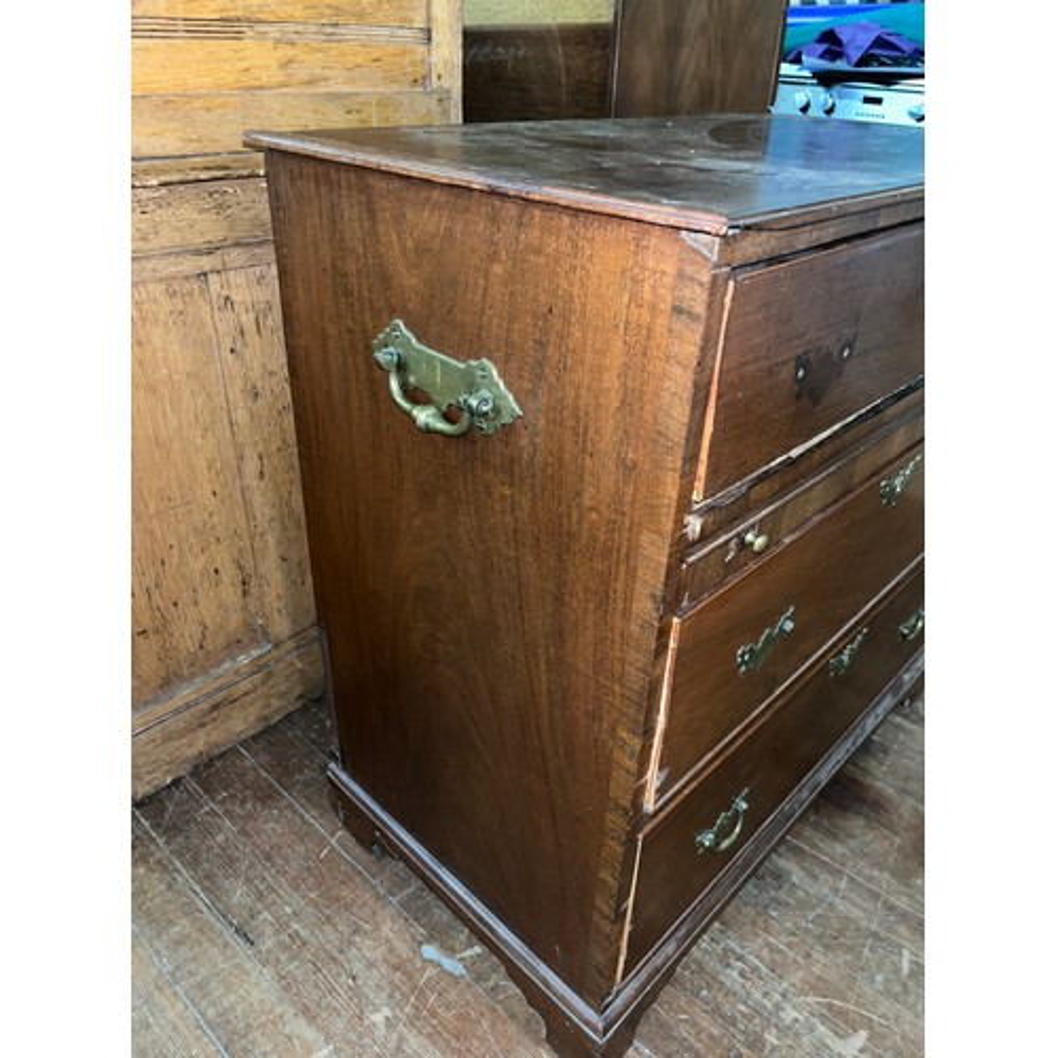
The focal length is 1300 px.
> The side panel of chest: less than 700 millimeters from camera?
No
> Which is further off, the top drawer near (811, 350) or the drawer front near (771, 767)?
The drawer front
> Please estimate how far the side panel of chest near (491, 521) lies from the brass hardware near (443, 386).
116 millimeters
